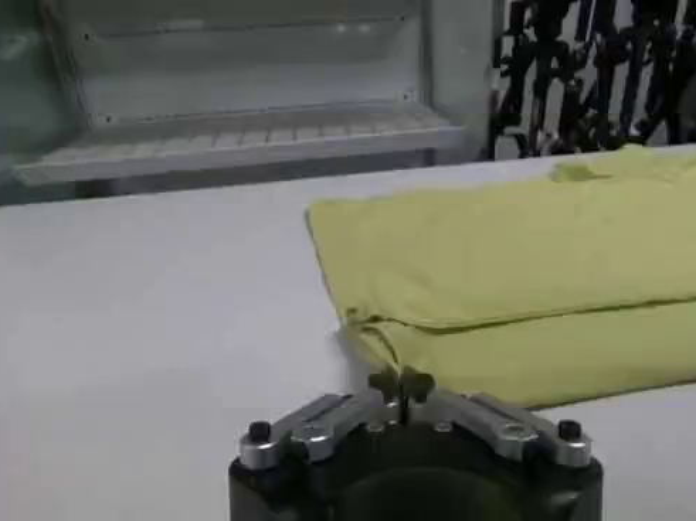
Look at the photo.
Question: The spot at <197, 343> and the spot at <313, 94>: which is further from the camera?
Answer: spot at <313, 94>

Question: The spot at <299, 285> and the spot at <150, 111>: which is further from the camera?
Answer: spot at <150, 111>

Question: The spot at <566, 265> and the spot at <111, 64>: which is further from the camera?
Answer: spot at <111, 64>

